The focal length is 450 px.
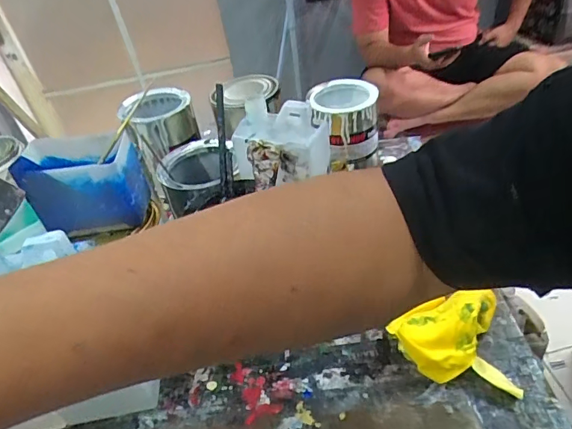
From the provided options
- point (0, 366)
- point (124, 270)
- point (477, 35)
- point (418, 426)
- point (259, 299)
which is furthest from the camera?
point (477, 35)

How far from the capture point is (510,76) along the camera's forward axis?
57.15 inches

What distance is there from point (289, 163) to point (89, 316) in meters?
0.346

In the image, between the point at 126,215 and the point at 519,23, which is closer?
the point at 126,215

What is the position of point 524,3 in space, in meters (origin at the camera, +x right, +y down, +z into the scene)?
(1.000, -0.882, 1.827)

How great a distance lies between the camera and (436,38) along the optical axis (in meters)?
1.394

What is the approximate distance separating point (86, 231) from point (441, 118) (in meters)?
1.507

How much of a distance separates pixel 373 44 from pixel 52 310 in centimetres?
166.8

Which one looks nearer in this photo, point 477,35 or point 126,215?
point 126,215

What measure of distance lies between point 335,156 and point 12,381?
1.945 ft

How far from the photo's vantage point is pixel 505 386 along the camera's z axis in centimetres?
43.5

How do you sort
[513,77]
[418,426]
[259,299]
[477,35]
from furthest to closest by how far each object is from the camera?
[477,35] → [513,77] → [418,426] → [259,299]

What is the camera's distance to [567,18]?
1.888 metres

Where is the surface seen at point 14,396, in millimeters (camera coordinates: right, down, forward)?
(-74, 50, 128)

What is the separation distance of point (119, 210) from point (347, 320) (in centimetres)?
29.0

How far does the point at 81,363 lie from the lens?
0.138 meters

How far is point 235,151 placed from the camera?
0.498 m

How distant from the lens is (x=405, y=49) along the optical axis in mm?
1393

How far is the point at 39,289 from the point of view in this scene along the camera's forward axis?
137mm

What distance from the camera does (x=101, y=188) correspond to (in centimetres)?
42.0

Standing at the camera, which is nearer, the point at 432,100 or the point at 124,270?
the point at 124,270

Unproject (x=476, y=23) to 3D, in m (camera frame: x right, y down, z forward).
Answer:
(0.760, -0.760, 1.751)
